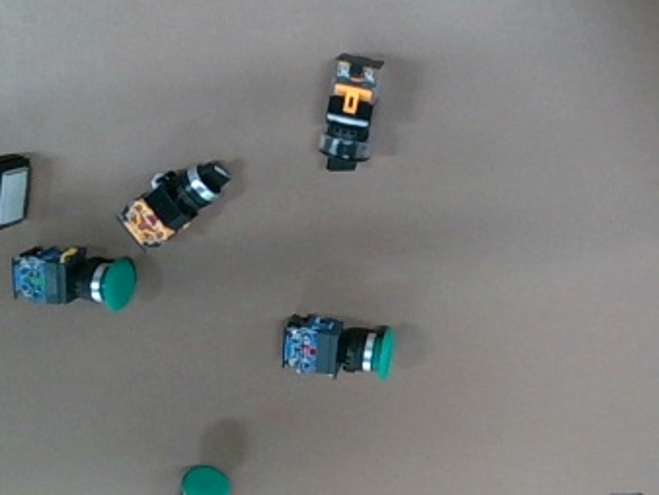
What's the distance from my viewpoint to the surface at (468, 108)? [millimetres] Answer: Roughly 507 mm.
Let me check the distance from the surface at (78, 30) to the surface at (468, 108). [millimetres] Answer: Just about 269 mm.
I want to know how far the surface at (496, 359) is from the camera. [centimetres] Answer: Looks like 56.2 cm.
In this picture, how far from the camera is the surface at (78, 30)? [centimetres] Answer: Roughly 53.5 cm from the viewpoint.
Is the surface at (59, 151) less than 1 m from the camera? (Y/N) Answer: Y
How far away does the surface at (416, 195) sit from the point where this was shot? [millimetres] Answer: Roughly 532 mm from the viewpoint.
